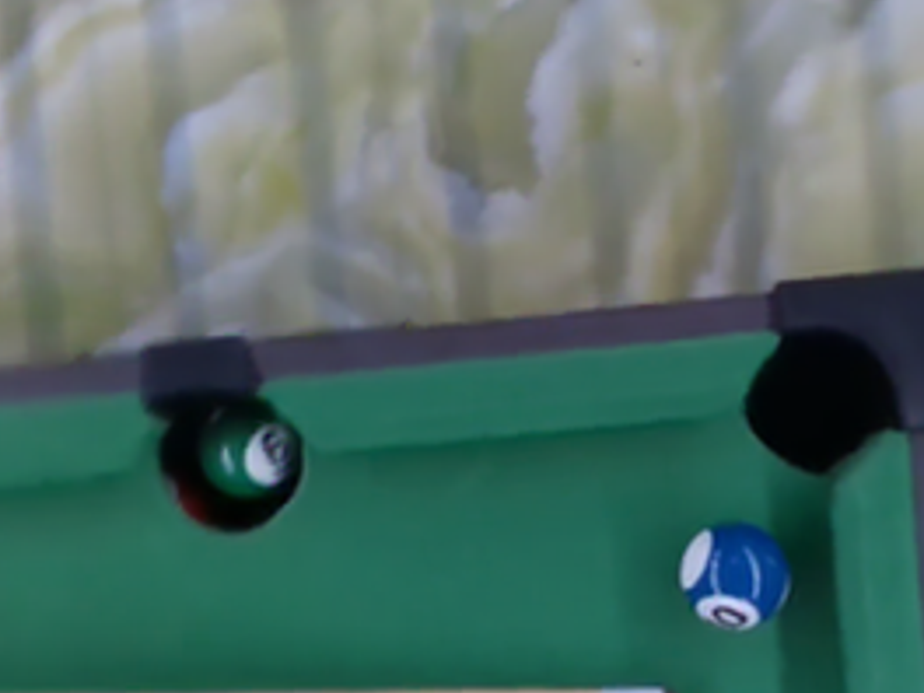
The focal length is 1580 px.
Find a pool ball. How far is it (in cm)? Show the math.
Pixel: (733, 579)
Endpoints: (680, 575), (789, 575)
Size in pixels = 789 - 680 = 109 px
True size ≈ 2.6 cm
Distance = focal length · true size / size in pixels = 1580 · 2.6 / 109 = 37.7 cm
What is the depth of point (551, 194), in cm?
44.5
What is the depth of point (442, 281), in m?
0.45
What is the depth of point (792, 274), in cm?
44.6
